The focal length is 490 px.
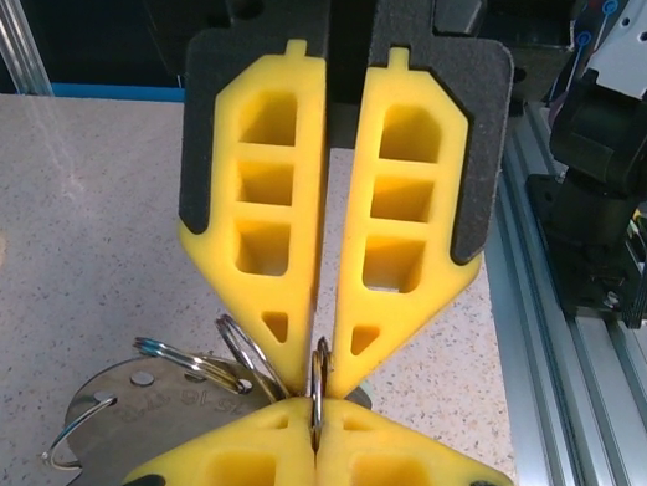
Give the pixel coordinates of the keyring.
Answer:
(239,353)

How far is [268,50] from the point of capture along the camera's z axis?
0.09 meters

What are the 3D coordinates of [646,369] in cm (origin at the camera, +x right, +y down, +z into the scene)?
(23.0, 9.0, 34.5)

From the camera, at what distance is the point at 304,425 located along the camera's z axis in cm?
7.8

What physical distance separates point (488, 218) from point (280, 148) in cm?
3.9

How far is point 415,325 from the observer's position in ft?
0.29

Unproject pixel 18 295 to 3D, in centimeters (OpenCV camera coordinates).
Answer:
(-26.4, 4.5, 40.6)

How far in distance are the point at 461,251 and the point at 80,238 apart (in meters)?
0.46

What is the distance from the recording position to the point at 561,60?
11.6 centimetres

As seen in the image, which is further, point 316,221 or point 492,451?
point 492,451

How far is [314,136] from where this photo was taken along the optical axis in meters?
0.09

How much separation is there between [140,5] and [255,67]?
727 millimetres

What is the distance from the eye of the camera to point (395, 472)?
0.236ft

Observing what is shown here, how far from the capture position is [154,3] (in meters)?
0.10

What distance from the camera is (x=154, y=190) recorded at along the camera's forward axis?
1.731 ft

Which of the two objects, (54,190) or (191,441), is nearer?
(191,441)

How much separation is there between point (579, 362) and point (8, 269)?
0.49m

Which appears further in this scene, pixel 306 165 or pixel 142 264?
pixel 142 264
